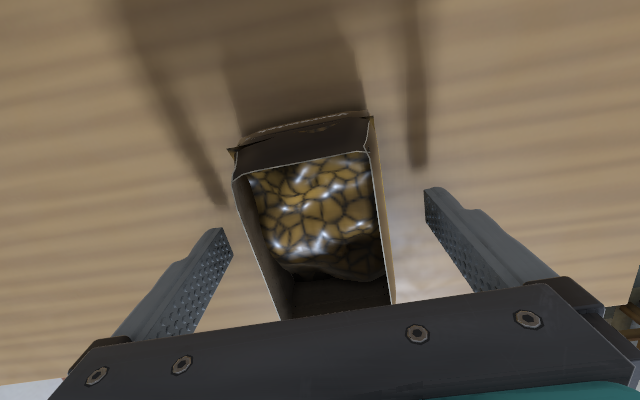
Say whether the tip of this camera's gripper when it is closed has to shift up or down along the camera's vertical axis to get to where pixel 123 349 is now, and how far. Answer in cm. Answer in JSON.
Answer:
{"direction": "down", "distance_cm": 2.3}

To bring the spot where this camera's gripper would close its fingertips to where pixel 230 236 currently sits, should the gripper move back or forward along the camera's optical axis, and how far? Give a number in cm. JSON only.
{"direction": "forward", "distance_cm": 3.1}

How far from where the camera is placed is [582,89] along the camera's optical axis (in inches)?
5.56

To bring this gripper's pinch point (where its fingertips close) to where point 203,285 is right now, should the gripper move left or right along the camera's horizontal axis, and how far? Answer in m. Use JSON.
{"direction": "left", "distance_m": 0.055}

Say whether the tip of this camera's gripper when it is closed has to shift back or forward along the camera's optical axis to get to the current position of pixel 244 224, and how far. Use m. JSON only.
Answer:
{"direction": "back", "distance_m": 0.035}

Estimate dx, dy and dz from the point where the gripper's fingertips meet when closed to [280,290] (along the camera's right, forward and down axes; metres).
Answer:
(-0.025, 0.008, 0.040)

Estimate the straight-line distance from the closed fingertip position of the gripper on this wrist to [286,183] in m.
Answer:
0.033

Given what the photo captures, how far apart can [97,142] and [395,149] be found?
0.566ft

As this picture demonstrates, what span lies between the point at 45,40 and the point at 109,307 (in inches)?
7.15

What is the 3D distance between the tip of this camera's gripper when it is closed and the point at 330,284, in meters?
0.058

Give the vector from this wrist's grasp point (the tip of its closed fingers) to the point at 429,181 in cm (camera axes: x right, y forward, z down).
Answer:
(6.4, 1.2, -2.5)

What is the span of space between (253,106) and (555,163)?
175 mm

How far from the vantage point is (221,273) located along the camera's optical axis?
14.3cm

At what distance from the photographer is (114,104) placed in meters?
0.150

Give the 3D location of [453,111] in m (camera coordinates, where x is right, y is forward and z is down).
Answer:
(0.072, 0.147, -0.048)

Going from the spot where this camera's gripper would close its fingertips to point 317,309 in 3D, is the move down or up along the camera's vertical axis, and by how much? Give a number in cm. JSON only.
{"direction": "down", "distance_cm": 5.4}

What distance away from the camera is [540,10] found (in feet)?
0.419

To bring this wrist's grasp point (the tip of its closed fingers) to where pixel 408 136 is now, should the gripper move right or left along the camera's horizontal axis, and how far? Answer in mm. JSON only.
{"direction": "right", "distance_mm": 48}

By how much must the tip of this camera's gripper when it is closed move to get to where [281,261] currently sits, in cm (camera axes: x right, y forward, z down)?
(-2.5, 1.4, 2.4)

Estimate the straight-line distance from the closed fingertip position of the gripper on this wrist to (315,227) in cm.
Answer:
0.7
